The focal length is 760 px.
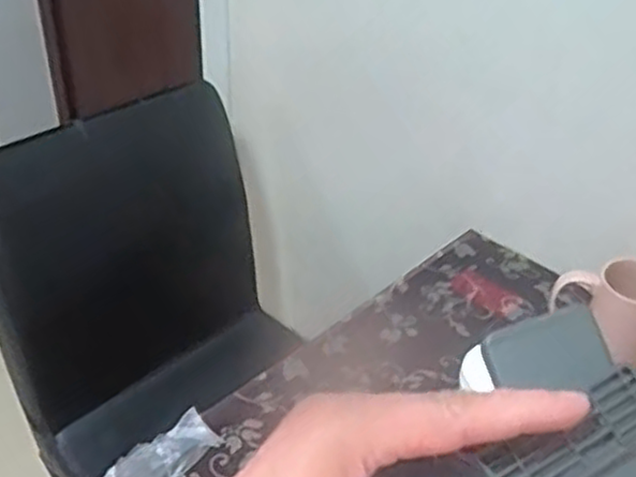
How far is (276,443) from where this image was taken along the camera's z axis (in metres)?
0.242

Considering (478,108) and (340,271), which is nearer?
(478,108)

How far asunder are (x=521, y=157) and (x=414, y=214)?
0.190 meters

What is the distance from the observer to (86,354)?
1.327m

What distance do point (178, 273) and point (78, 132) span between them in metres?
0.356

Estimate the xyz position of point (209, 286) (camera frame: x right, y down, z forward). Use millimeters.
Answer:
(-198, 89, 1411)

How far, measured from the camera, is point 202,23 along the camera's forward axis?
1309 mm

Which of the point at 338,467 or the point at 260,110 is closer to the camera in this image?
the point at 338,467

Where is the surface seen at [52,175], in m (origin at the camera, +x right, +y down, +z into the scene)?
(-0.378, -0.090, 1.109)

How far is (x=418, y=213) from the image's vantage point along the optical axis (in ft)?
3.836

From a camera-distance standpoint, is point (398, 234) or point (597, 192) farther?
point (398, 234)

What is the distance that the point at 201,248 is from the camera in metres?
1.357

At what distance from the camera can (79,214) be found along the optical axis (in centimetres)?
119.0

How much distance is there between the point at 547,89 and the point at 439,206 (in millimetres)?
232

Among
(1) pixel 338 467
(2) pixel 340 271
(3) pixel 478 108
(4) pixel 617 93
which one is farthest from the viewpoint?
(2) pixel 340 271

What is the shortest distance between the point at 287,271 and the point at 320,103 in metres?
0.287

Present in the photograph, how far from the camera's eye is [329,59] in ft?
4.120

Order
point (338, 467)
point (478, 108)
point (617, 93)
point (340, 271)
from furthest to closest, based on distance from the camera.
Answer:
point (340, 271)
point (478, 108)
point (617, 93)
point (338, 467)

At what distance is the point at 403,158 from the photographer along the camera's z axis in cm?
119.6

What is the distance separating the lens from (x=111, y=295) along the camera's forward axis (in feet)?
4.299

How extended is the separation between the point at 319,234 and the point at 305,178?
0.101 metres

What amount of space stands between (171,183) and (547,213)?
0.602 metres

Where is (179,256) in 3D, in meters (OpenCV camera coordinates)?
(-0.241, 0.032, 1.344)
